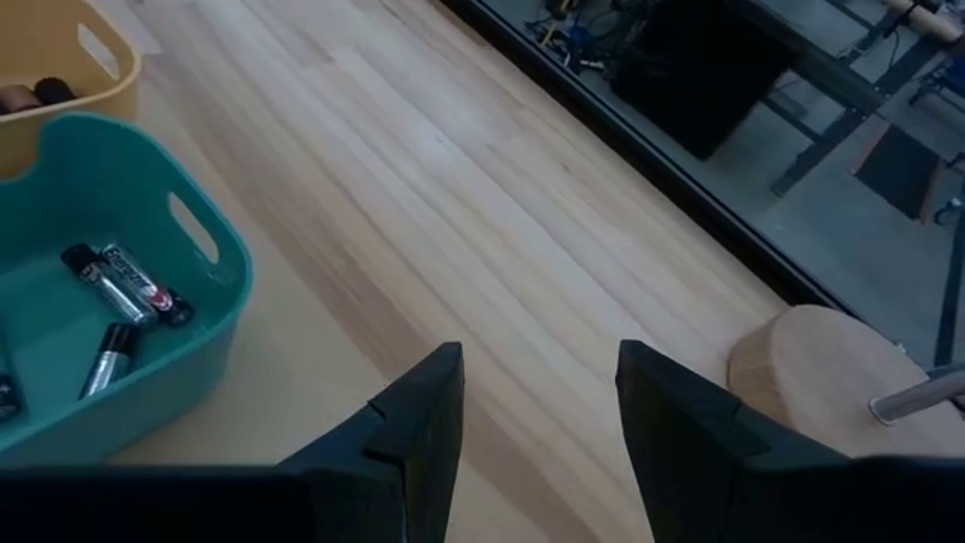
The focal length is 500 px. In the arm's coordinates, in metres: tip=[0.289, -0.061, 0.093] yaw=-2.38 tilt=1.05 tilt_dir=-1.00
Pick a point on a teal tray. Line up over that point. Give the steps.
Teal tray: pixel (101, 186)
Where the gripper would land: (423, 490)
Error right in the picture ≈ -0.139 m
Error up in the picture ≈ 0.086 m
Picture right, in the arm's axes = (cos(yaw), sin(yaw)) = (cos(-2.38), sin(-2.38)) = (-0.724, -0.690)
Picture up, in the arm's axes = (-sin(yaw), cos(yaw)) = (0.690, -0.724)
Move = error right × picture right + error up × picture up = -0.139 × (-0.724, -0.690) + 0.086 × (0.690, -0.724) = (0.160, 0.034) m
Goal = tip + move = (0.289, -0.061) + (0.160, 0.034) = (0.449, -0.027) m
Distance to move = √(0.160² + 0.034²) = 0.164 m
Lined up before the move (within 0.02 m)? 0.164 ≥ 0.02, so no
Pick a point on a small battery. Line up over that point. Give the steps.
Small battery: pixel (175, 311)
Where the gripper would land: (423, 490)
Error right in the picture ≈ -0.107 m
Error up in the picture ≈ 0.053 m
Picture right, in the arm's axes = (cos(yaw), sin(yaw)) = (cos(-2.38), sin(-2.38)) = (-0.724, -0.690)
Picture up, in the arm's axes = (-sin(yaw), cos(yaw)) = (0.690, -0.724)
Move = error right × picture right + error up × picture up = -0.107 × (-0.724, -0.690) + 0.053 × (0.690, -0.724) = (0.114, 0.035) m
Goal = tip + move = (0.289, -0.061) + (0.114, 0.035) = (0.403, -0.026) m
Distance to move = √(0.114² + 0.035²) = 0.119 m
Lined up before the move (within 0.02 m)? 0.119 ≥ 0.02, so no
